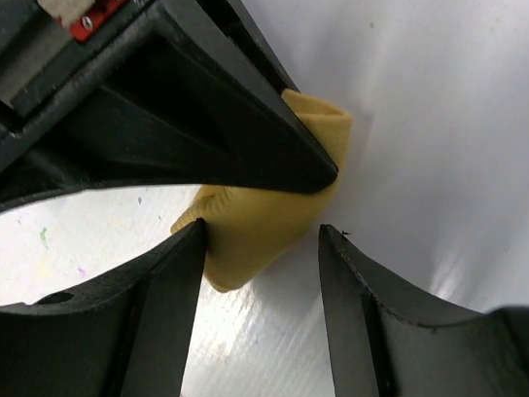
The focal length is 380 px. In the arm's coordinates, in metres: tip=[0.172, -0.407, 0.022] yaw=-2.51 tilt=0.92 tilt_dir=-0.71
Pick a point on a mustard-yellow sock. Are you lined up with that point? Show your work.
Mustard-yellow sock: at (253, 223)
Going straight down, the gripper lands at: (261, 231)
Offset right in the image: about -0.001 m
Offset up in the image: about 0.004 m
Image right, in the arm's axes = (cos(yaw), sin(yaw)) = (cos(-2.51), sin(-2.51)) = (-0.807, -0.590)
Image up, in the arm's axes = (-sin(yaw), cos(yaw)) = (0.590, -0.807)
Move = offset right * image right + offset up * image up = -0.001 * (-0.807, -0.590) + 0.004 * (0.590, -0.807) = (0.003, -0.003) m
Target = tip + move = (0.172, -0.407) + (0.003, -0.003) = (0.175, -0.410) m
Length of the move = sqrt(0.003^2 + (-0.003)^2) = 0.004 m
Lined up (within 0.02 m)? 0.004 < 0.02, so yes
